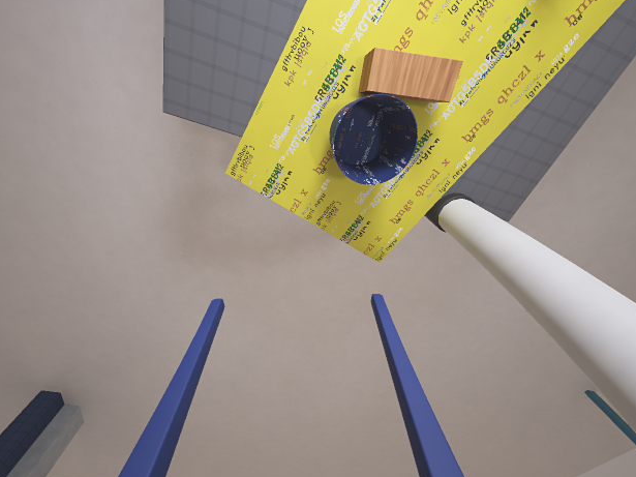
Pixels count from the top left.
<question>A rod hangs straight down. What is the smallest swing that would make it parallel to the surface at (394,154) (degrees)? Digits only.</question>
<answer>3</answer>
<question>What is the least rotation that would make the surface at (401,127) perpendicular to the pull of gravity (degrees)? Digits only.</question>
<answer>87</answer>
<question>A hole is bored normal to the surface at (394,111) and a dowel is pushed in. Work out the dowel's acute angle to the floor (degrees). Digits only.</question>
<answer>3</answer>
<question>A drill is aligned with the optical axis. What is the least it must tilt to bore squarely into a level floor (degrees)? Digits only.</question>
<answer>29</answer>
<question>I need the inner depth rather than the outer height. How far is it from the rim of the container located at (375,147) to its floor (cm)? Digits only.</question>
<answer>12.1</answer>
